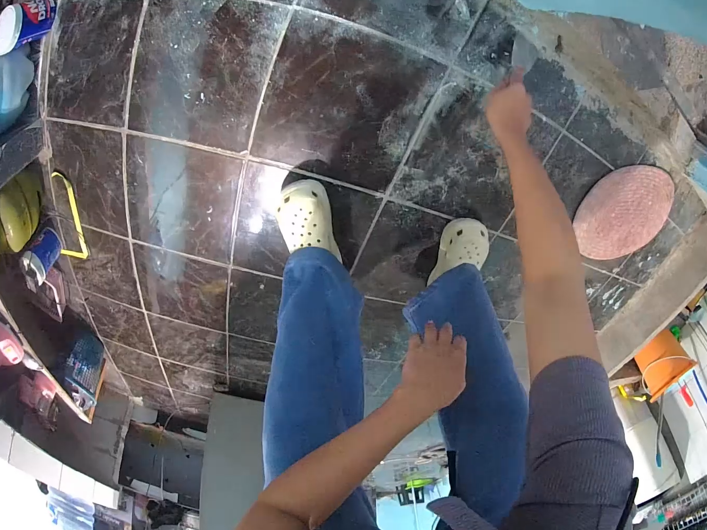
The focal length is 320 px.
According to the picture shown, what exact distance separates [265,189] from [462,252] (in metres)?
0.453

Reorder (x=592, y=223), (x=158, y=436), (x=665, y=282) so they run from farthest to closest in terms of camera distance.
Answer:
(x=158, y=436)
(x=665, y=282)
(x=592, y=223)

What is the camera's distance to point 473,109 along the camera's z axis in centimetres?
54.0

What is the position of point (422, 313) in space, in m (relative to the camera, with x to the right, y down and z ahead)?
(0.154, 0.111, 0.709)

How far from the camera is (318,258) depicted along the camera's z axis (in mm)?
628

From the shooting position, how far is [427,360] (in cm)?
38.9

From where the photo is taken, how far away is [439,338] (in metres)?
0.426

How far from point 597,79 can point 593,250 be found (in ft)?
1.749

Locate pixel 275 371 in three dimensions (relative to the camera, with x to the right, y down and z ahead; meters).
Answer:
(-0.125, 0.166, 0.477)

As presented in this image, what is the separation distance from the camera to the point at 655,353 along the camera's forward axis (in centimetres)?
112.1

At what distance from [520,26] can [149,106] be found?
2.410 ft

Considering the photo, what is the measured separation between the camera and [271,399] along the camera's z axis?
17.24 inches

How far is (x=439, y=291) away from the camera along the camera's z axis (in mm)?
696

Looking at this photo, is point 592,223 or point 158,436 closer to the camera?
point 592,223

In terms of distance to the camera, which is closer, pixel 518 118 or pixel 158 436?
pixel 518 118

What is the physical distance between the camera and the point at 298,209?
1.988ft

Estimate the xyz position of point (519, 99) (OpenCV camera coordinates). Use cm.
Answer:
(23.2, -23.8, 37.1)

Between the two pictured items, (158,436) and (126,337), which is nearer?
(126,337)

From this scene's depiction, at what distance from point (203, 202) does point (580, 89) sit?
2.832 ft

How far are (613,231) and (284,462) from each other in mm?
1012

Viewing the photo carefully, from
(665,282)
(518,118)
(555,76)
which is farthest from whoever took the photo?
(665,282)

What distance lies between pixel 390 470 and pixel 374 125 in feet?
11.165

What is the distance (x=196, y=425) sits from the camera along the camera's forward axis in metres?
1.552
